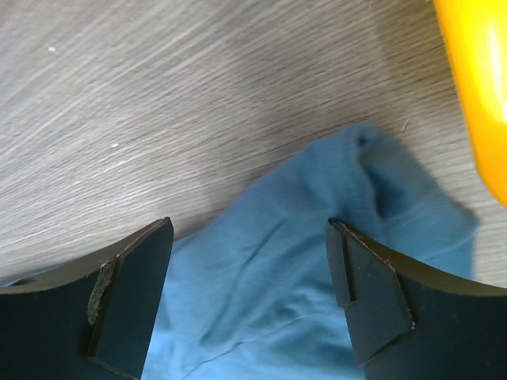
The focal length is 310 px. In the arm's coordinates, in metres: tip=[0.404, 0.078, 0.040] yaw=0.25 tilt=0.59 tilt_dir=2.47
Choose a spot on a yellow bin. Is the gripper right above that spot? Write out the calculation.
Yellow bin: pixel (472, 24)
Spot straight below the gripper: (262, 210)
Offset right in the image ≈ 0.065 m
Offset up in the image ≈ 0.081 m
Image right, in the arm's axes = (cos(yaw), sin(yaw)) = (cos(0.25), sin(0.25)) = (0.969, 0.247)
Image up, in the arm's axes = (-sin(yaw), cos(yaw)) = (-0.247, 0.969)
Move = offset right × image right + offset up × image up = 0.065 × (0.969, 0.247) + 0.081 × (-0.247, 0.969) = (0.043, 0.095) m
Target = tip + move = (0.404, 0.078) + (0.043, 0.095) = (0.447, 0.173) m
Distance to move = √(0.043² + 0.095²) = 0.104 m
Lined up (within 0.02 m)? 0.104 ≥ 0.02, so no
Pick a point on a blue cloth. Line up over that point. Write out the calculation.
Blue cloth: pixel (249, 312)
Spot straight below the gripper: (262, 210)
Offset right in the image ≈ -0.005 m
Offset up in the image ≈ -0.070 m
Image right, in the arm's axes = (cos(yaw), sin(yaw)) = (cos(0.25), sin(0.25)) = (0.969, 0.247)
Image up, in the arm's axes = (-sin(yaw), cos(yaw)) = (-0.247, 0.969)
Move = offset right × image right + offset up × image up = -0.005 × (0.969, 0.247) + (-0.070) × (-0.247, 0.969) = (0.012, -0.069) m
Target = tip + move = (0.404, 0.078) + (0.012, -0.069) = (0.416, 0.009) m
Distance to move = √(0.012² + (-0.069)²) = 0.070 m
Already lined up (within 0.02 m)? 0.070 ≥ 0.02, so no
